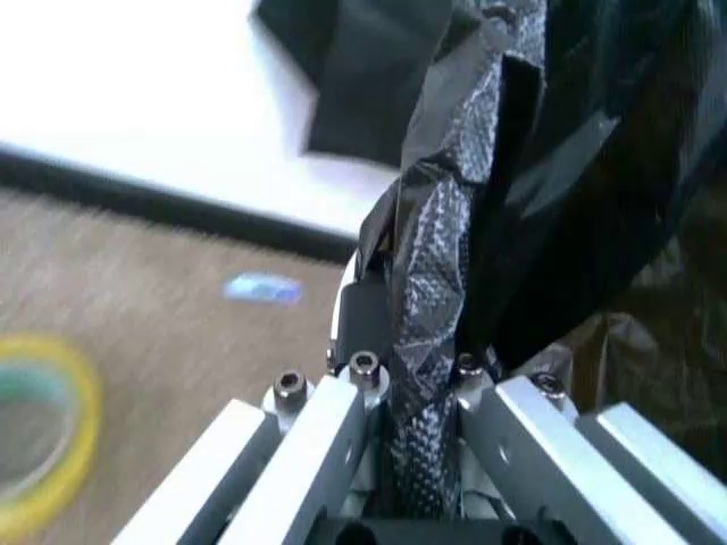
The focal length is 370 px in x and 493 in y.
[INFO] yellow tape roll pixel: x=40, y=436
